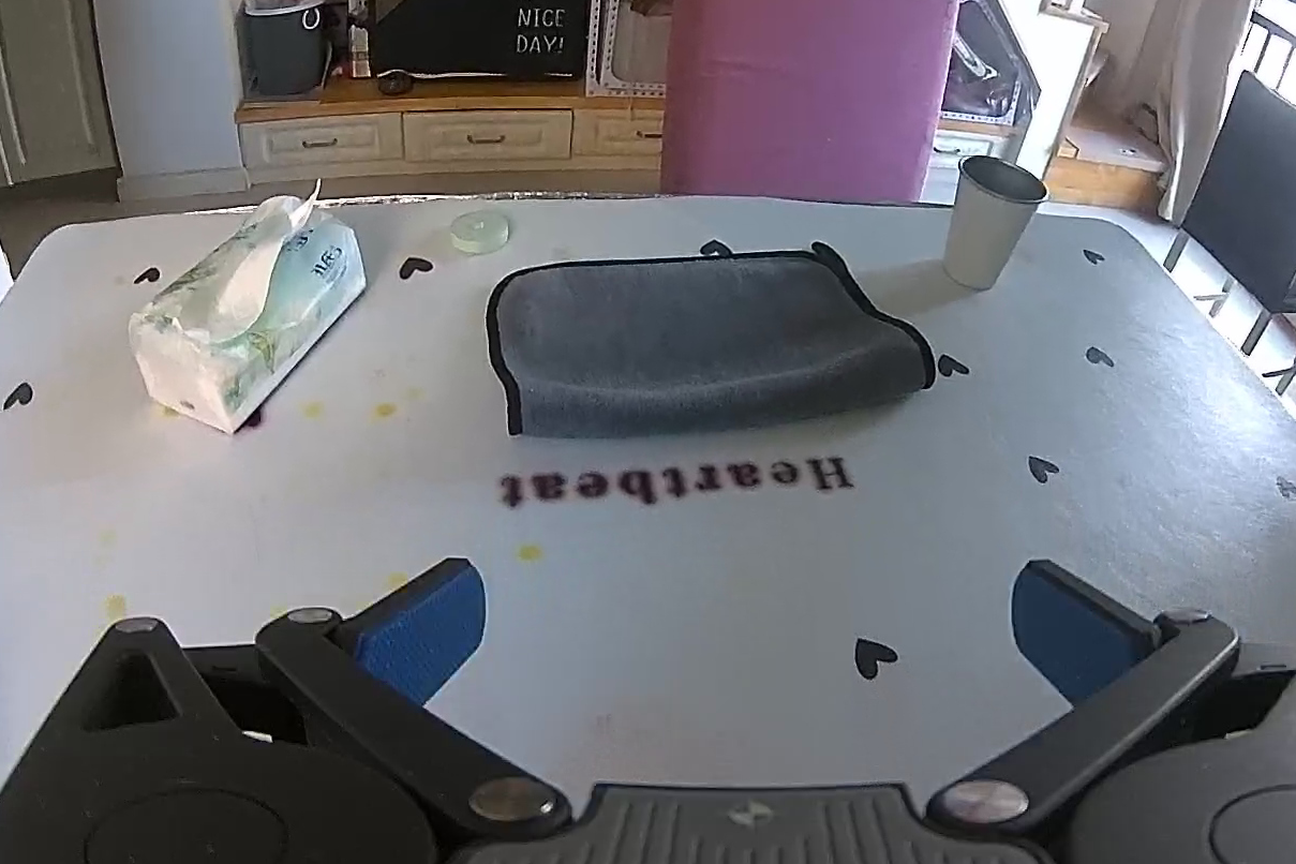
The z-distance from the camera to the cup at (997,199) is 64 cm.
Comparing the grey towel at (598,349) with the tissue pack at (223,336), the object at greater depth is the grey towel.
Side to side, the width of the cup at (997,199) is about 6 cm.
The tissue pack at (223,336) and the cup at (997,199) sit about 59 cm from each other.
